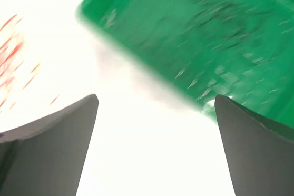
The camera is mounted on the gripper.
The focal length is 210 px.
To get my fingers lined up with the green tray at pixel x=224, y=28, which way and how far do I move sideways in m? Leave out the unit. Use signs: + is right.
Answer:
+0.117
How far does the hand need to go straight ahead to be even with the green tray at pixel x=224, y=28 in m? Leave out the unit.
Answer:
0.214
